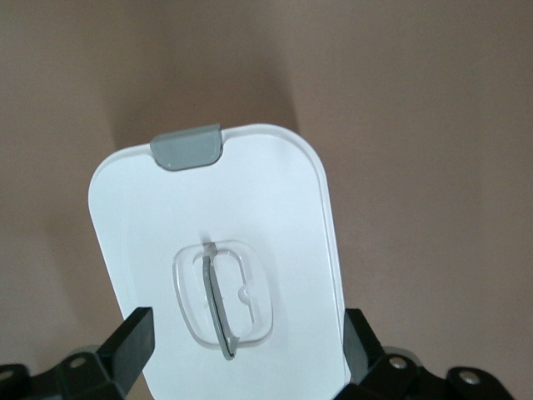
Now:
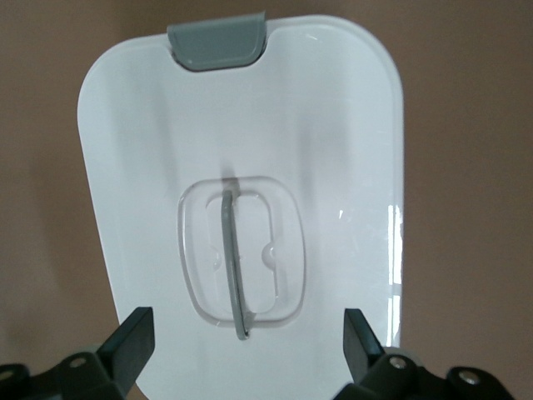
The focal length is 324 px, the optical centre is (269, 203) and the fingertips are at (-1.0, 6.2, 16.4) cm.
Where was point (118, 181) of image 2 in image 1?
[125, 251]
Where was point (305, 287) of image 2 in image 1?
[273, 314]
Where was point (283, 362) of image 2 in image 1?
[263, 371]
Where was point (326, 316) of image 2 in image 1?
[292, 334]
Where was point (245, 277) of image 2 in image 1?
[228, 311]
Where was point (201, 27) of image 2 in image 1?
[174, 141]
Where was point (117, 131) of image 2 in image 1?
[120, 215]
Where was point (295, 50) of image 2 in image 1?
[244, 151]
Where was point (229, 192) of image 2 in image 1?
[207, 255]
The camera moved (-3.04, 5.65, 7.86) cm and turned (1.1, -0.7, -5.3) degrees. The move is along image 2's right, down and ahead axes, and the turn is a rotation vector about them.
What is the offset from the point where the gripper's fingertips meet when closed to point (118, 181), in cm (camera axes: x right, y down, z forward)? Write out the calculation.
Same point in image 1: (125, 251)
Lens distortion: small
Corrected for the turn = (125, 251) rotated by (-1.1, 0.7, 5.3) degrees = (125, 244)
Shift in y = 244 - 181 = 63 px
Pixels from centre = 244 - 203 = 41 px
Depth = (focal length × move down - pixels from centre × move ahead) / shift = (324 × 5.65 - 41 × 7.86) / 63 = (1830.6 - 322.26) / 63 = 1508.34 / 63 = 23.9 cm
Right of the camera = (x - centre x) × depth / focal length = (118 - 269) × 23.9 / 324 = -11.1 cm
Down from the camera = (y - centre y) × depth / focal length = (181 - 203) × 23.9 / 324 = -1.6 cm
Offset = (right, down, depth) - fingertips = (-11.1, -1.6, 23.9) - (-1.0, 6.2, 16.4) = (-10.1, -7.8, 7.5) cm
Is that point where the fingertips would close? no
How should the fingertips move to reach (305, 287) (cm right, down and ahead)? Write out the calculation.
Same point in image 1: (273, 314)
Lens distortion: small
Corrected for the turn = (273, 314) rotated by (-1.1, 0.7, 5.3) degrees = (266, 321)
Shift in x = 266 - 305 = -39 px
Pixels from centre = 266 - 269 = -3 px
Depth = (focal length × move right - pixels from centre × move ahead) / shift = (324 × (-3.04) - (-3) × 7.86) / (-39) = (-984.96 - (-23.58)) / (-39) = -961.38 / (-39) = 24.7 cm
Right of the camera = (x - centre x) × depth / focal length = (305 - 269) × 24.7 / 324 = 2.7 cm
Down from the camera = (y - centre y) × depth / focal length = (287 - 203) × 24.7 / 324 = 6.4 cm
Offset = (right, down, depth) - fingertips = (2.7, 6.4, 24.7) - (-1.0, 6.2, 16.4) = (3.7, 0.2, 8.3) cm
Is that point where the fingertips would close? no
